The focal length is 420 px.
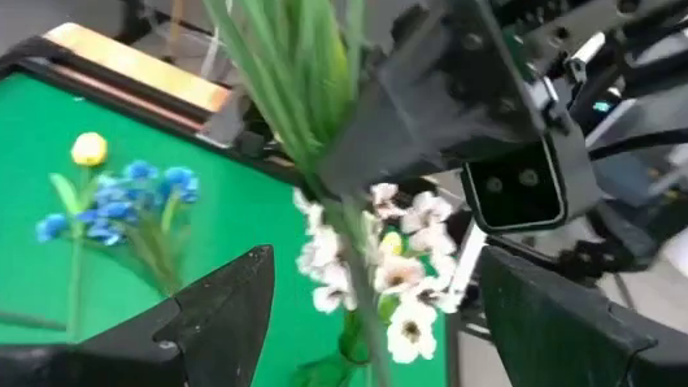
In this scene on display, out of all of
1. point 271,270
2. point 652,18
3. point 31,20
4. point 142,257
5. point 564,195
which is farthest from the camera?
point 31,20

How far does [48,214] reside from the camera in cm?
48.1

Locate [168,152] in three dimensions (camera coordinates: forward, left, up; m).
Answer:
(0.621, 0.262, 0.061)

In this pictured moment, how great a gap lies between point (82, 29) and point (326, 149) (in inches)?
31.55

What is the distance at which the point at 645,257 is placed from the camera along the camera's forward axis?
655mm

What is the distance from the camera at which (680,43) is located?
0.437ft

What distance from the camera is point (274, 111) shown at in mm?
126

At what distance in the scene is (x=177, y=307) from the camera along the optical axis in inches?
2.84

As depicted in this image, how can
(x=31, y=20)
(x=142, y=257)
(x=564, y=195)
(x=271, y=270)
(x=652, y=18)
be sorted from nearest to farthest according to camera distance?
(x=271, y=270)
(x=652, y=18)
(x=564, y=195)
(x=142, y=257)
(x=31, y=20)

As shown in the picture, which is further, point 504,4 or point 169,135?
point 169,135

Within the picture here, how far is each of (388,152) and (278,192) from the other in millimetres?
538

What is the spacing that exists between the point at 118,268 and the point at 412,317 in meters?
0.373

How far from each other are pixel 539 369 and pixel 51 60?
77.4cm

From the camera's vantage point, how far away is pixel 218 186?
0.616 metres

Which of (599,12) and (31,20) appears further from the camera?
(31,20)

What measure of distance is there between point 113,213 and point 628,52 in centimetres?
50.1

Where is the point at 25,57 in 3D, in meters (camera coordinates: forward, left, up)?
(0.614, 0.475, 0.202)

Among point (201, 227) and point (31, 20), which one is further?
point (31, 20)

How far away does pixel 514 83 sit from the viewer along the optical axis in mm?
136

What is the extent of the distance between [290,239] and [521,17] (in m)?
0.496

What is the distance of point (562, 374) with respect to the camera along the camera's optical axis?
7.7 centimetres

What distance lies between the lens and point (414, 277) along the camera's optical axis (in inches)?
9.90

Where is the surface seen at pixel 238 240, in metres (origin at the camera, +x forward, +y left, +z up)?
(0.566, 0.143, -0.064)
